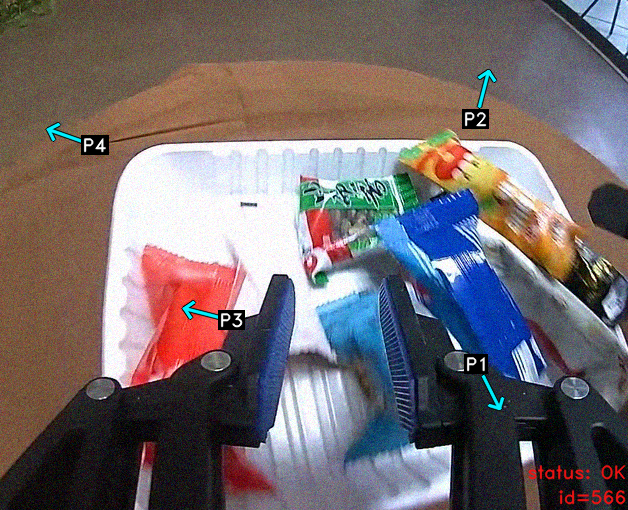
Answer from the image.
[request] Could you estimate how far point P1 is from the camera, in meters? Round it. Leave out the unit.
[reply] 0.07
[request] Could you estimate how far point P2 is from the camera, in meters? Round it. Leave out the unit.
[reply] 1.30
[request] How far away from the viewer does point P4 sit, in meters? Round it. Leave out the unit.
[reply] 0.84
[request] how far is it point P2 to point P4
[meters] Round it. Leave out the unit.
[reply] 1.57
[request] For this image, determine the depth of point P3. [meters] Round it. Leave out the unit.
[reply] 0.18
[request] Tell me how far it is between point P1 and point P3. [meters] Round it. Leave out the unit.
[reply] 0.15
